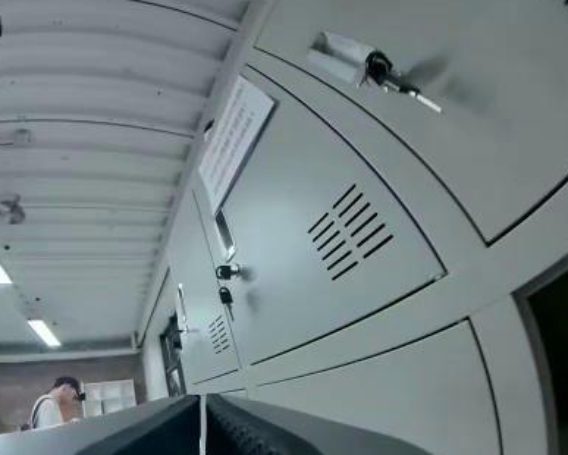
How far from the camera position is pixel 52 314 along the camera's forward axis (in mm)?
1911

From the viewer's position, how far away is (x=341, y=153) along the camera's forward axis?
0.731ft

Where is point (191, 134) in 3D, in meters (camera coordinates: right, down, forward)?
(-0.598, -0.681, 1.473)

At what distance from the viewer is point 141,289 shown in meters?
2.54

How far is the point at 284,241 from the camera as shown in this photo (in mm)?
269

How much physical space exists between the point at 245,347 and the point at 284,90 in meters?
0.36

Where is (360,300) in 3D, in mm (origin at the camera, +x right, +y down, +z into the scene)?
(67, 58, 188)

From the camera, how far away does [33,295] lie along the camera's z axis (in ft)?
4.96

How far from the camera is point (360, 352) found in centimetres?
17.7

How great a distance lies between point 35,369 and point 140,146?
470.3cm

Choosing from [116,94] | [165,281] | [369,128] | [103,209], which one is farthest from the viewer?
[165,281]

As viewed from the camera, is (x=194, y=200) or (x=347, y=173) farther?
(x=194, y=200)

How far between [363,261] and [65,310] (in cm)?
375.9

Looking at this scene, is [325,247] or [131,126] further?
[131,126]

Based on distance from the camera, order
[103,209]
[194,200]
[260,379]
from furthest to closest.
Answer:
1. [103,209]
2. [194,200]
3. [260,379]

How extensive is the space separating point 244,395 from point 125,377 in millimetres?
4763

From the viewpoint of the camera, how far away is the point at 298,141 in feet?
0.88

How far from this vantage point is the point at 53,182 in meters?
1.07

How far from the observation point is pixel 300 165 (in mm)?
262

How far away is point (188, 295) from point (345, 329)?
423 millimetres

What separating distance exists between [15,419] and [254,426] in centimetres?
541.5

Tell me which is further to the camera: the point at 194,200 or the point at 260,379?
the point at 194,200

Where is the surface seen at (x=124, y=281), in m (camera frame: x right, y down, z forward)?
(-1.968, 0.602, 2.235)
